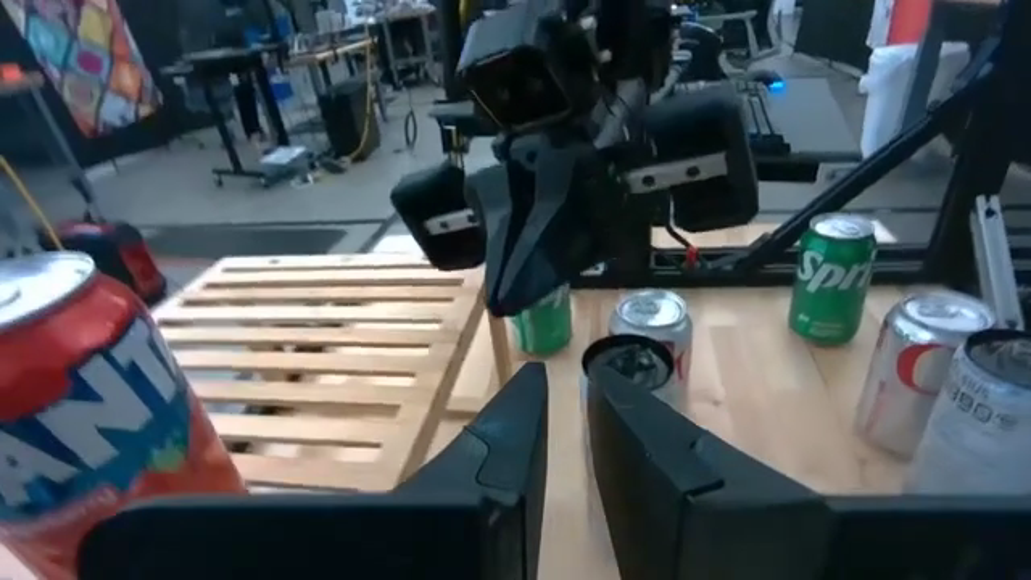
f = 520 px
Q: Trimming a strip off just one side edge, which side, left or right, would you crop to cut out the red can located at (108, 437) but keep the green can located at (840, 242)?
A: Left.
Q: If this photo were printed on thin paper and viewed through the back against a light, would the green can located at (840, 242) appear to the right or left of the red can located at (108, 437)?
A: Left.
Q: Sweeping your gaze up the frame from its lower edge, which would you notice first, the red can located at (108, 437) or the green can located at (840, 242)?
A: The red can.
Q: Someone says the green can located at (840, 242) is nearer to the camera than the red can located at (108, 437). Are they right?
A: No.
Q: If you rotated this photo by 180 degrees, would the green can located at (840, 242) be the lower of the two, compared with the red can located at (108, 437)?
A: Yes.
